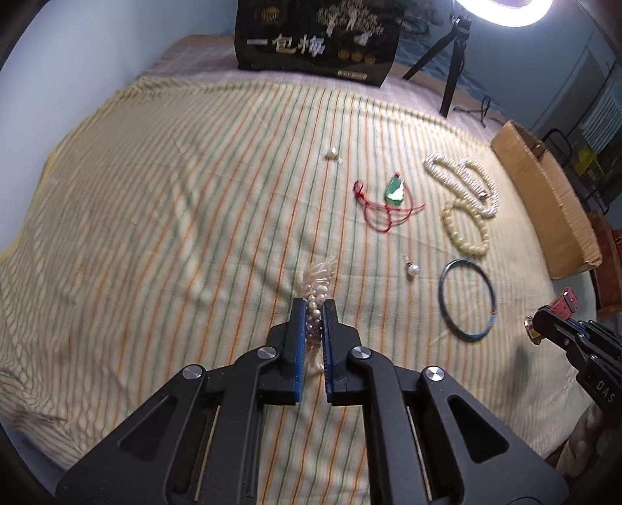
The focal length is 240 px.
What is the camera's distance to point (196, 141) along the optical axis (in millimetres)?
193

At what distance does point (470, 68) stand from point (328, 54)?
5.584 feet

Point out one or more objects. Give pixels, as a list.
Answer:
- bunched pearl necklace [316, 299]

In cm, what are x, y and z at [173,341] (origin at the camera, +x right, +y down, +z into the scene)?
(-8.5, 5.9, 12.2)

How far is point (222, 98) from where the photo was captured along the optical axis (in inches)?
9.06

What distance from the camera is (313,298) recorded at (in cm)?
13.3

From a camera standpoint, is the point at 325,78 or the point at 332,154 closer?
the point at 332,154

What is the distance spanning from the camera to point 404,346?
0.474 feet

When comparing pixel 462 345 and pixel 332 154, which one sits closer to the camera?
pixel 462 345

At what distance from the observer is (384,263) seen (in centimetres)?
17.0

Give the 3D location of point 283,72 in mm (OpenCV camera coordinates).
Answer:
(-42, -260, 290)

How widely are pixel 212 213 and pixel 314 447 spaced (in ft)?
0.57

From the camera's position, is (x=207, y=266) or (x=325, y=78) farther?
(x=325, y=78)

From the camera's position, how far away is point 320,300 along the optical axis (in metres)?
0.13

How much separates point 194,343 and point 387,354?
123 millimetres

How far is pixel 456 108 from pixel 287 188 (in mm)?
420

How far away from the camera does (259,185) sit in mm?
182

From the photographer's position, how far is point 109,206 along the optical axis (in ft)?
0.49
